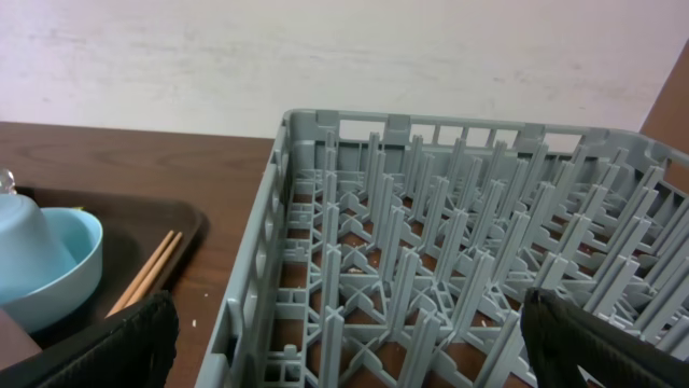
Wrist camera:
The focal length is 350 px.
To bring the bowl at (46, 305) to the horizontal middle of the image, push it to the right.
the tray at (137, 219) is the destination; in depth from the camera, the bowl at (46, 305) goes farther
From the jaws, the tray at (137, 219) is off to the left as seen in the photo.
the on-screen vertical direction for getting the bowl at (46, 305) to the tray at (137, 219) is up
